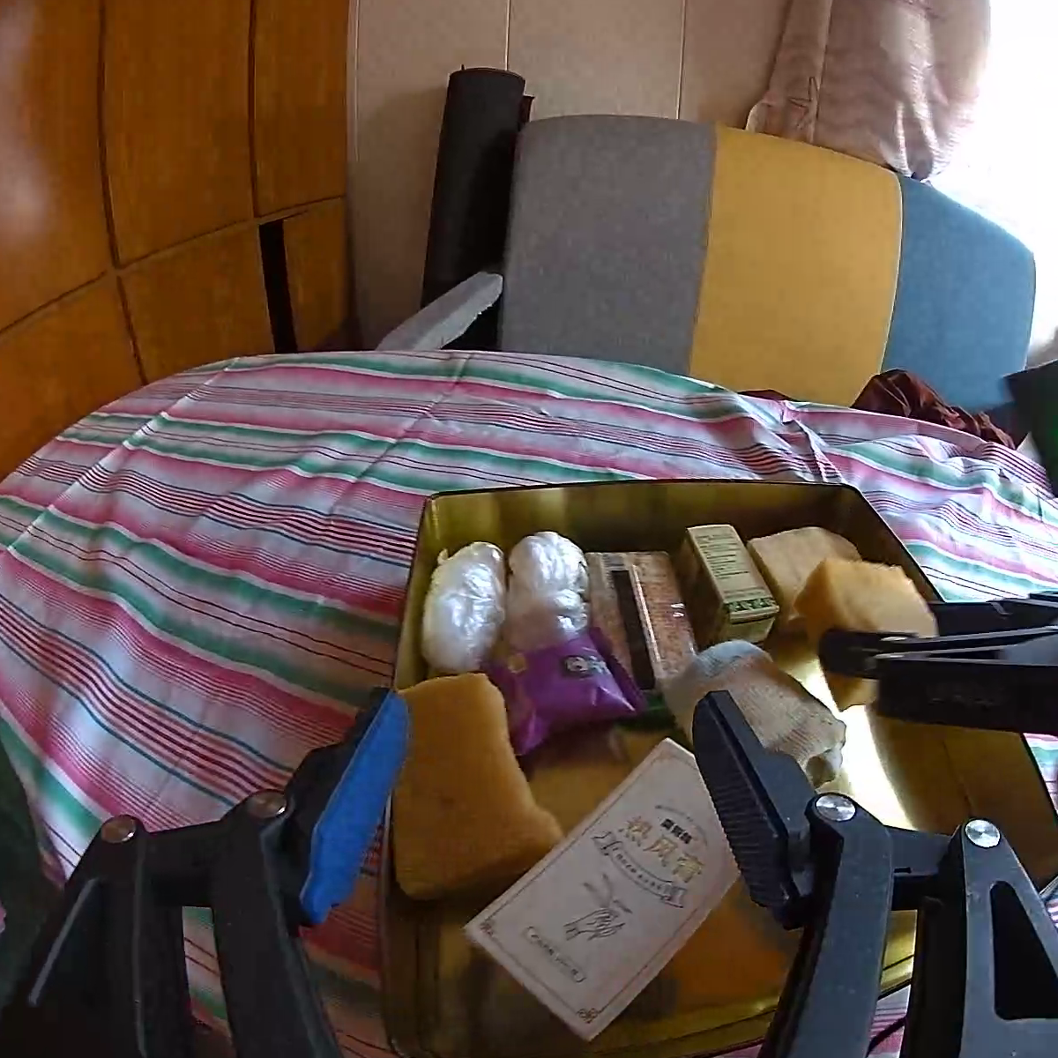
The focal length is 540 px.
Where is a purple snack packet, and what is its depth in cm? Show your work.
Location: (574, 681)
Endpoints: (550, 645), (579, 725)
Span in the image = sqrt((579 - 550)**2 + (725 - 645)**2) = 85 px
Physical span ~ 3.9 cm
Distance = focal length * physical span / span in the image = 540 * 3.9 / 85 = 24.8 cm
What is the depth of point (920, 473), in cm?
43.7
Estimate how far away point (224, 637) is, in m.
0.278
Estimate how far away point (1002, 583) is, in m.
0.337
